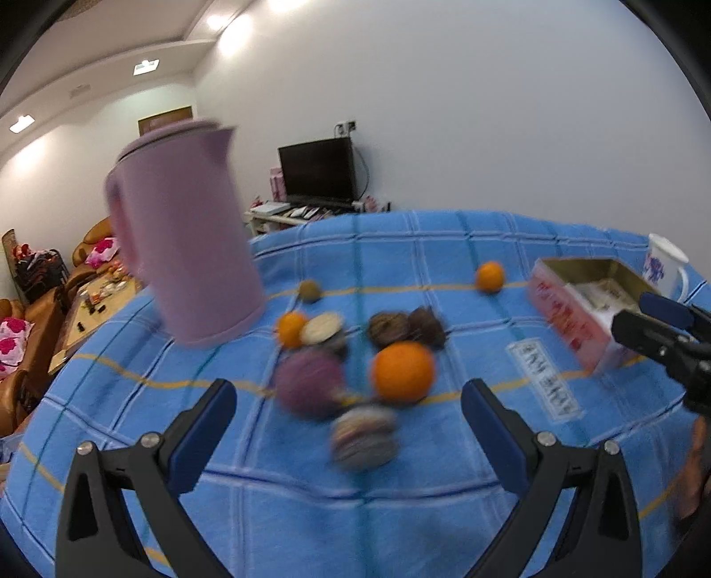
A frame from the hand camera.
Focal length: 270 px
Measured from the camera, the closer of the spot at pixel (221, 182) and the spot at pixel (303, 184) is the spot at pixel (221, 182).
The fruits located at (403, 371) lies at roughly 17.5 cm from the camera.
Measured from the camera, the spot at pixel (419, 393) is 17.3 cm away.
The spot at pixel (391, 484) and the spot at pixel (351, 355) differ in depth, and the closer of them is the spot at pixel (391, 484).
Looking through the camera, the spot at pixel (464, 376) is about 19.9 cm away.
